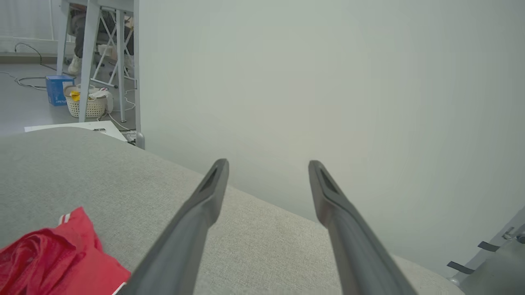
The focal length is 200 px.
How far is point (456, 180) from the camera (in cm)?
43.8
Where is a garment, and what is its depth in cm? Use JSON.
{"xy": [55, 262], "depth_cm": 18.3}
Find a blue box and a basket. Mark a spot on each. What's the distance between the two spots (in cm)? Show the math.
Blue box: pixel (57, 82), depth ~ 115.7 cm
Basket: pixel (95, 109), depth ~ 114.5 cm
Offset in the image plane ~ 31.0 cm
Depth offset = 115.7 - 114.5 = 1.2 cm
Distance = sqrt(offset in the image plane**2 + depth offset**2) = sqrt(31.0**2 + 1.2**2) = 31.0 cm
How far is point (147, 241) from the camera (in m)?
0.275
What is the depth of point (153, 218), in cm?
30.8
